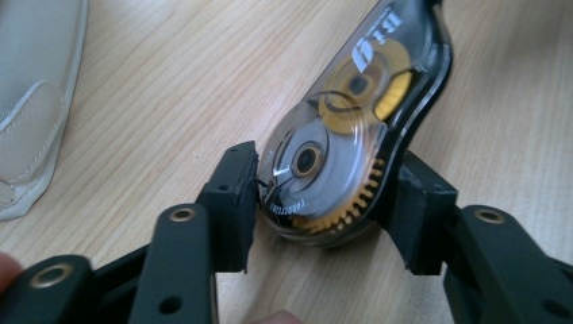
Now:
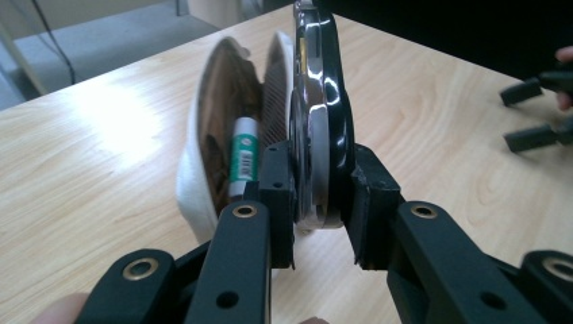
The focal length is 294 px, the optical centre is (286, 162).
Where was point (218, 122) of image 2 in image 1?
out of view
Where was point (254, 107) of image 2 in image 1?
out of view
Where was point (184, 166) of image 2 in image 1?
out of view
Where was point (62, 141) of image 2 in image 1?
out of view
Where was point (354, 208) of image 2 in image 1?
on the gripper
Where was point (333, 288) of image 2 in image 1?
[145, 190]
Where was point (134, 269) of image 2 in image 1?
on the gripper
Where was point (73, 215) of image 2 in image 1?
out of view
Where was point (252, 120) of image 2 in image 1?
out of view
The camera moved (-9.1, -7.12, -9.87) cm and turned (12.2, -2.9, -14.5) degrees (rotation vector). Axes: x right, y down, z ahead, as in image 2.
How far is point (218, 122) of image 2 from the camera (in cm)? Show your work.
Match in image 1: out of view, so can't triangulate
Depth ~ 21.9 cm
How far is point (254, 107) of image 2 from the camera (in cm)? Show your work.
Match in image 1: out of view, so can't triangulate
Depth ~ 32.5 cm
